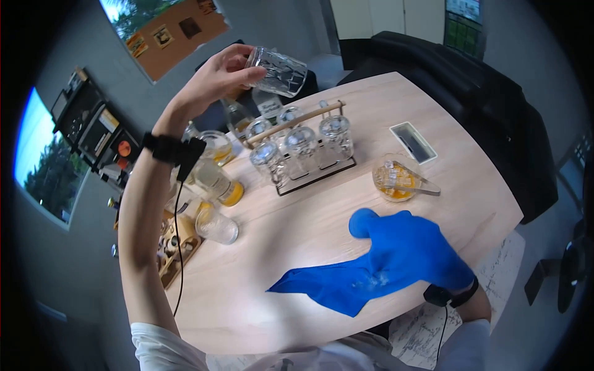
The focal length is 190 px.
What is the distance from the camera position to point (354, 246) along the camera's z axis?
41.3cm

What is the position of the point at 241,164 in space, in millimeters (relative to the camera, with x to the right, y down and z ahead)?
(-235, -107, 647)

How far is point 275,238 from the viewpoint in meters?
0.468

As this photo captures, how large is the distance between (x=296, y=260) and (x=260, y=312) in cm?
16.0

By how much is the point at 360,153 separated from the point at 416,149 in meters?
0.176

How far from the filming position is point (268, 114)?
0.534 m

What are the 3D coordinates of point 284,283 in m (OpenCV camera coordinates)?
(-0.054, 0.202, 0.402)

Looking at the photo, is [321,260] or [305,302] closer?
[305,302]

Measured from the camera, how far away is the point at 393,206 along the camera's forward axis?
422 millimetres

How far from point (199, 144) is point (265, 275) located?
13.20 inches

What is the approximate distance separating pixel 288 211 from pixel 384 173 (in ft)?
0.859

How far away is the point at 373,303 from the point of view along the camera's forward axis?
343 millimetres

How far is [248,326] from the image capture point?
0.371m

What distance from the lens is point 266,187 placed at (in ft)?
1.754

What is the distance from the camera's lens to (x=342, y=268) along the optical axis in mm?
380

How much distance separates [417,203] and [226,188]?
0.502m

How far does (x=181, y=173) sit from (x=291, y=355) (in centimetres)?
43.1

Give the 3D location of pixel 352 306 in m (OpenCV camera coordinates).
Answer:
(0.092, 0.231, 0.339)

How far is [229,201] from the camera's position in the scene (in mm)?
533
